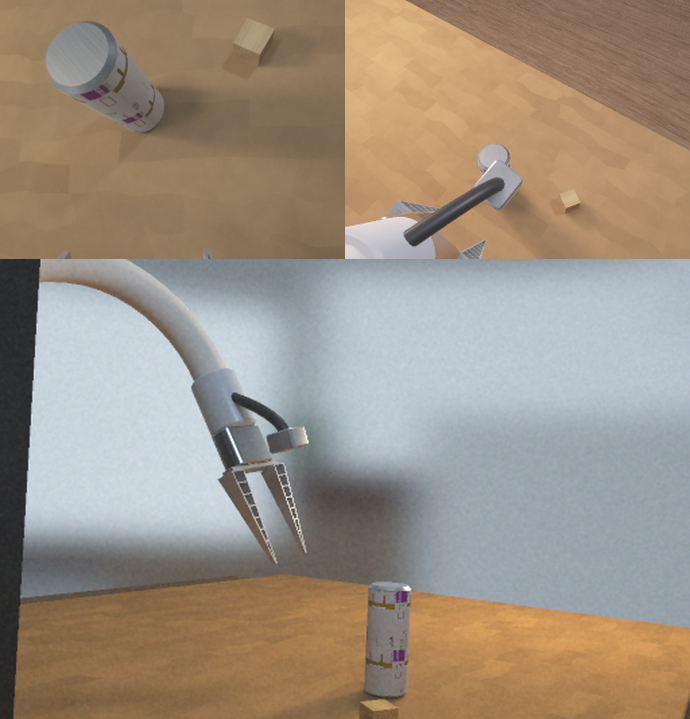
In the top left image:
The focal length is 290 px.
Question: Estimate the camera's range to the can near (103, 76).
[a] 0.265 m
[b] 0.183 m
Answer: b

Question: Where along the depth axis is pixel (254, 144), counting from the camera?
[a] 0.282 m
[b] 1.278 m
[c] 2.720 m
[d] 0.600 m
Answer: a

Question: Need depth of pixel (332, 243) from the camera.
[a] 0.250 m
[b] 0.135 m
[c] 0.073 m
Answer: a

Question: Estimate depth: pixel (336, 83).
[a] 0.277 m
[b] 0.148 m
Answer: a

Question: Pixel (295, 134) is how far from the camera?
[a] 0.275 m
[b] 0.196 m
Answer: a

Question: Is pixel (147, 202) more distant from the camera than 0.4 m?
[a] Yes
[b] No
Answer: b

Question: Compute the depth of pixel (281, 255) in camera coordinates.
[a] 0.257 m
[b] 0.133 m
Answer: a

